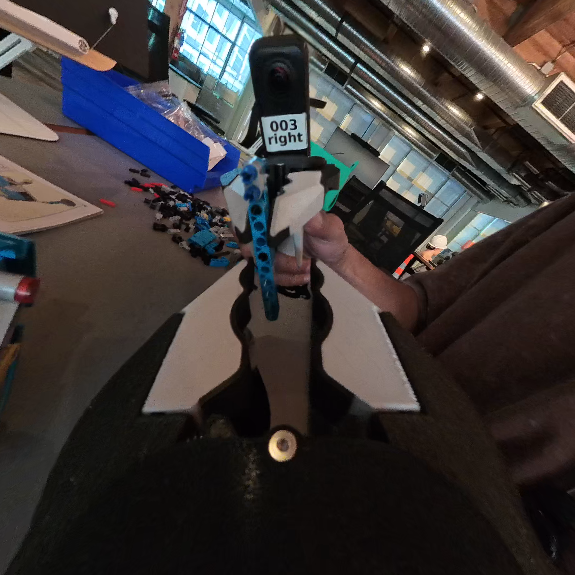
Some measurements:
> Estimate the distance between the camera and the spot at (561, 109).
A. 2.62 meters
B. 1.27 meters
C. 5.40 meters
A
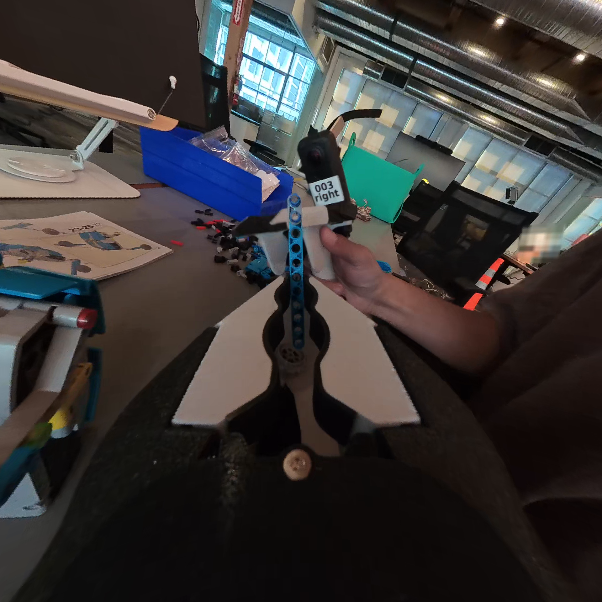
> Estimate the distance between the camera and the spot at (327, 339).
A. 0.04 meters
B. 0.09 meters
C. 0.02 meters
B
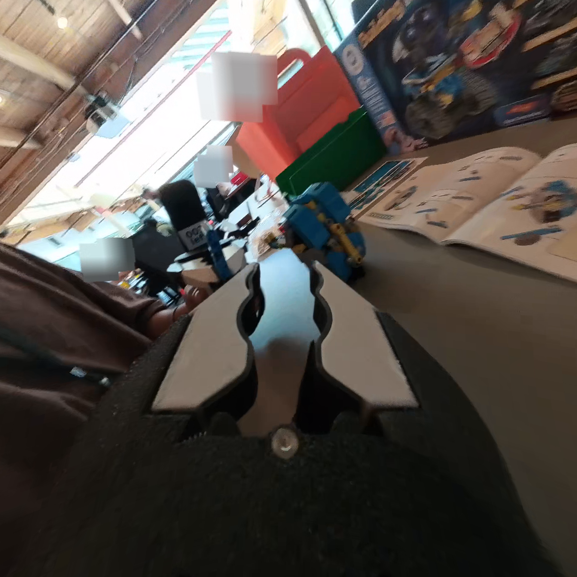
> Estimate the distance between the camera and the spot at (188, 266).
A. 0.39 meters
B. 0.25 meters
B
